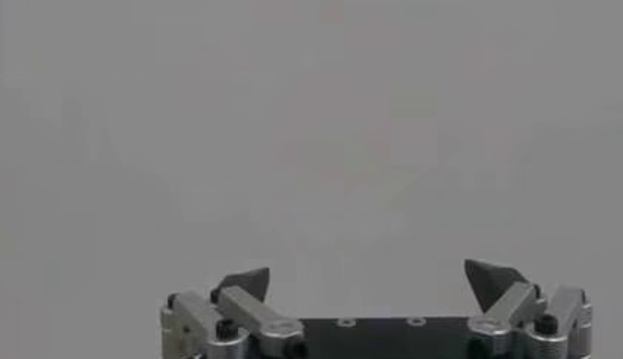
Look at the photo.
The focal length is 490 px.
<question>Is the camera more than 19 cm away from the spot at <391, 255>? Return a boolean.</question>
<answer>True</answer>
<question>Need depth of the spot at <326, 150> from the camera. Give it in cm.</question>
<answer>Its depth is about 39.4 cm.</answer>
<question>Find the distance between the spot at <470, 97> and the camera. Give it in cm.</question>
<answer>It's 38.9 cm away.</answer>
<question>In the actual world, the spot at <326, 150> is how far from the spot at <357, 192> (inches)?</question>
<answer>1.7 in</answer>
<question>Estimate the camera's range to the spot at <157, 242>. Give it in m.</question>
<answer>The spot at <157, 242> sits about 0.405 m away.</answer>
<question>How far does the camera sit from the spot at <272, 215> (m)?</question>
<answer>Roughly 0.403 m from the viewpoint.</answer>
